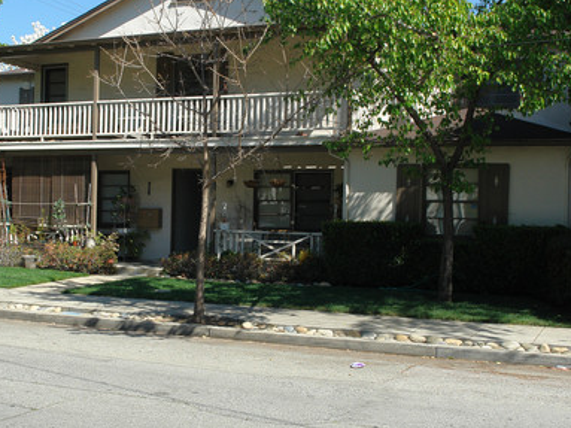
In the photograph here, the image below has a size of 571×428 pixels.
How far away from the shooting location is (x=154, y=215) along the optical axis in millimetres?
20537

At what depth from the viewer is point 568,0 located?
12.2 metres

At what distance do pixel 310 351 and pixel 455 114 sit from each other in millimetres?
4707

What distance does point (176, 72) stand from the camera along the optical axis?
20008 mm

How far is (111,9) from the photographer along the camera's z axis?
20482 mm

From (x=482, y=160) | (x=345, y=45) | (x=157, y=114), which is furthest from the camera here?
(x=157, y=114)

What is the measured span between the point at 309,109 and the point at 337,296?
3.84 m

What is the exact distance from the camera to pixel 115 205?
20.7 metres

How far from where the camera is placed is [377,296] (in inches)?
566

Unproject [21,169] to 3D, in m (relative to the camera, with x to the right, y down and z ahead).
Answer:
(-7.24, -1.22, 20.67)

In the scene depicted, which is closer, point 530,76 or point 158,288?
point 530,76

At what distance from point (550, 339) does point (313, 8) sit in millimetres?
5689

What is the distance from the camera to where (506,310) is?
43.1 feet

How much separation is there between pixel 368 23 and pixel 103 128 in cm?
1046

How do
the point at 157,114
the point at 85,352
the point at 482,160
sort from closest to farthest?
1. the point at 85,352
2. the point at 482,160
3. the point at 157,114

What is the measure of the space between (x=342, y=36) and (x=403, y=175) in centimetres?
584

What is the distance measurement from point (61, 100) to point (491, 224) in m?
12.5

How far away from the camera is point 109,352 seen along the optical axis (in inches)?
382

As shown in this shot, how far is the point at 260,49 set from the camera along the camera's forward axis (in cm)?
1881

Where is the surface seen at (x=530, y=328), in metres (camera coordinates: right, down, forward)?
(3.63, 1.70, 11.89)

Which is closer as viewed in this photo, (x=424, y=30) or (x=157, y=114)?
(x=424, y=30)

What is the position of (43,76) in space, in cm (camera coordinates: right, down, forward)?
(-698, -397, 2173)
